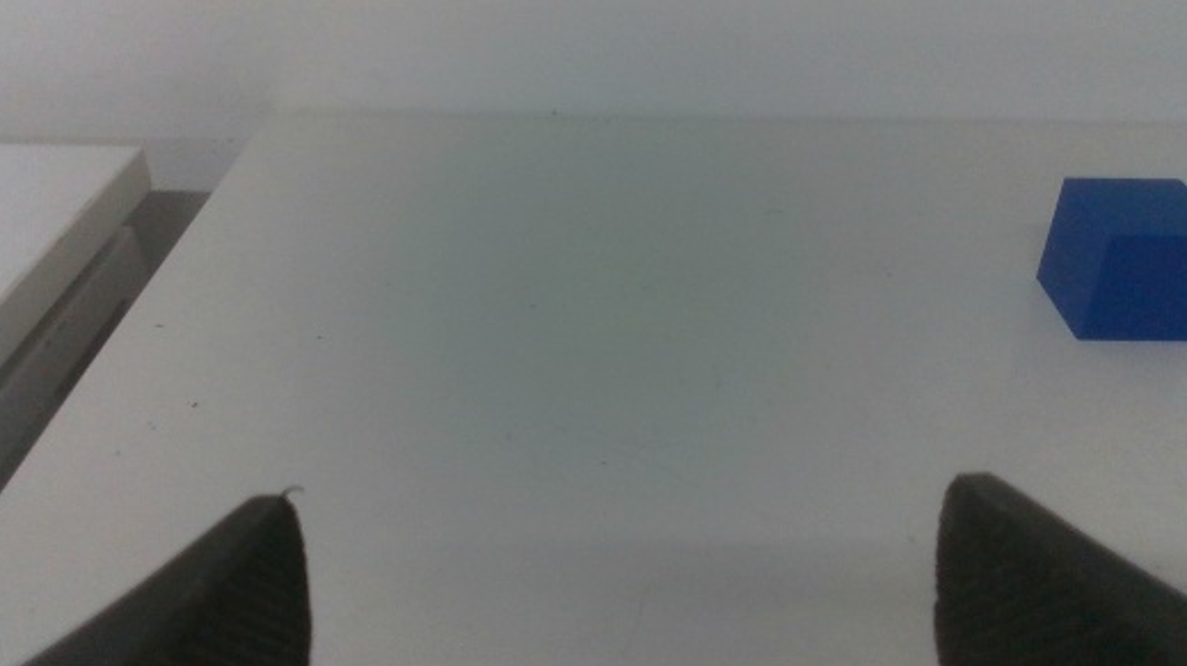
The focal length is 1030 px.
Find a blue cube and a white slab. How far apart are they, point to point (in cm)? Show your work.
Blue cube: at (1140, 246), depth ≈ 40.1 cm
White slab: at (620, 355), depth ≈ 41.5 cm
Gap in the image plane ≈ 20.4 cm
Depth gap = 41.5 - 40.1 = 1.4 cm
Distance = √(gap in the image plane² + depth gap²) = √(20.4² + 1.4²) = 20.4 cm
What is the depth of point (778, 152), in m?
0.582
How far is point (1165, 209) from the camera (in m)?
0.417
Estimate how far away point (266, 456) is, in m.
0.363
